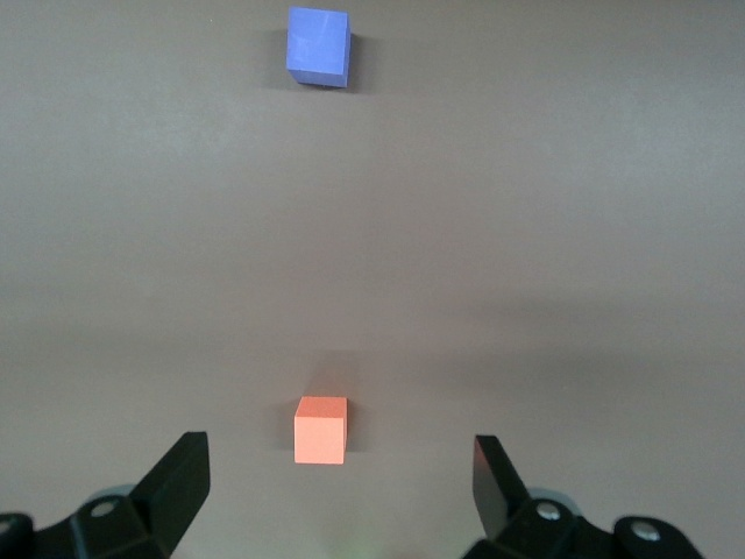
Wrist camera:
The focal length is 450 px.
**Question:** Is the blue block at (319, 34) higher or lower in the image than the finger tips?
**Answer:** In the image, the blue block at (319, 34) appears higher than the finger tips.

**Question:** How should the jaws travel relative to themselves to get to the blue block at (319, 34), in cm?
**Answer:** Measured from the fingertips in the gripper frame, the blue block at (319, 34) lies 4.3 cm to the left, 27.7 cm up and 32.9 cm forward.

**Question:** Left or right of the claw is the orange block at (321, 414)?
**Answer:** To reach the orange block at (321, 414), the hand has to go left.

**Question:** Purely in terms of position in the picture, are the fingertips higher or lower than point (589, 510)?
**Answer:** In the picture, the fingertips appear higher than point (589, 510).

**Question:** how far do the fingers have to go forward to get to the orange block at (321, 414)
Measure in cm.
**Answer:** Ignoring sideways offset, the orange block at (321, 414) is ahead of the fingertips along the tool axis by 37.4 cm.

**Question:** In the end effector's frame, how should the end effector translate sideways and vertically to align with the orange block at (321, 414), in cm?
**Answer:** The sideways and vertical offset from the gripper's axis to the orange block at (321, 414) is 5.1 cm to the left and 14.7 cm down.

